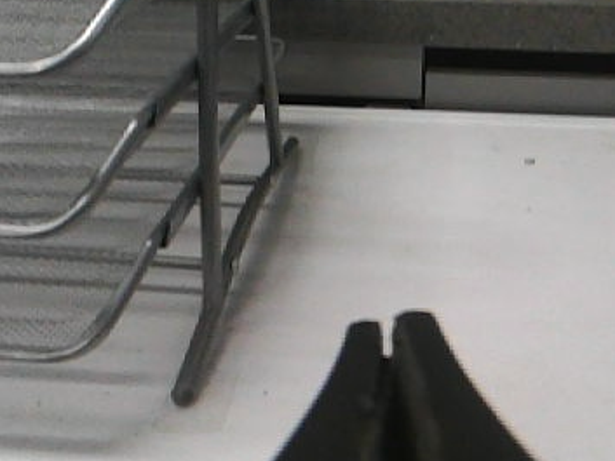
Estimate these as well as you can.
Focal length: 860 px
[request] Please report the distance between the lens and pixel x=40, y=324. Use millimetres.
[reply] About 455 millimetres.
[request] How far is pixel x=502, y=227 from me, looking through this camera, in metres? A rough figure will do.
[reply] 0.53 metres from the camera.
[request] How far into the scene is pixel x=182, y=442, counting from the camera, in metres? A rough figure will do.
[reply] The camera is 0.39 metres from pixel x=182, y=442.
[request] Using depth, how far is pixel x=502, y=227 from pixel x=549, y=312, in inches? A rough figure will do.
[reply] It comes to 4 inches.
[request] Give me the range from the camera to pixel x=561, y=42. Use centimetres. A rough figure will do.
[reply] Somewhere near 64 centimetres.
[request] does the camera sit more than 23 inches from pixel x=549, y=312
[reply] Nope.
